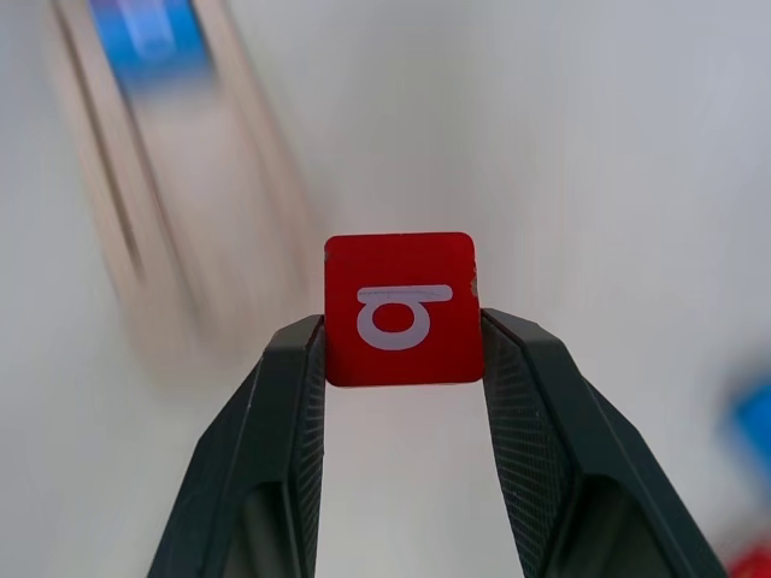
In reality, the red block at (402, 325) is 3.1 cm wide.
